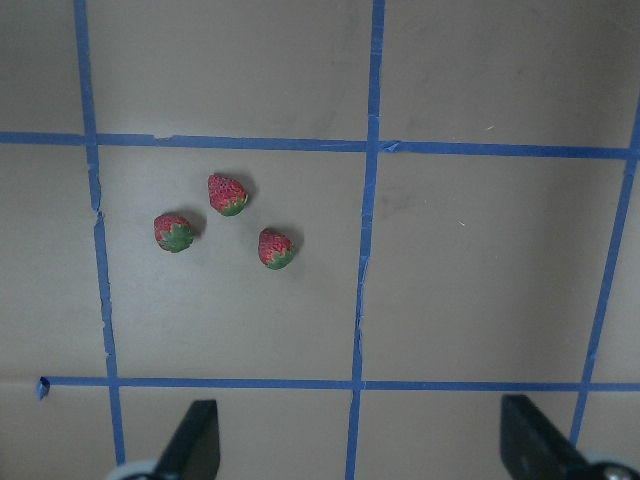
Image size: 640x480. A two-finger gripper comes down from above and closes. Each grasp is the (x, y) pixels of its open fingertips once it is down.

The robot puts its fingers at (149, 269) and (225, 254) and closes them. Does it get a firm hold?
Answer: No

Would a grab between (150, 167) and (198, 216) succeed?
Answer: No

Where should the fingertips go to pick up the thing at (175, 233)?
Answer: [[152, 204], [198, 252]]

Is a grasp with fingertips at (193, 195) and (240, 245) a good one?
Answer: No

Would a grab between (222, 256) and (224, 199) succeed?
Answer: No

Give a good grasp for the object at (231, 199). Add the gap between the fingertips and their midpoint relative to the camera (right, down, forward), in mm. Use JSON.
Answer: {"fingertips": [[200, 167], [251, 217]], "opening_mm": 61, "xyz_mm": [-83, -43, 407]}

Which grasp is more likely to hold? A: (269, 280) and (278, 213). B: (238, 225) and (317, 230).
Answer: A

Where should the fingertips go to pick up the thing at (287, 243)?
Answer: [[246, 241], [303, 254]]

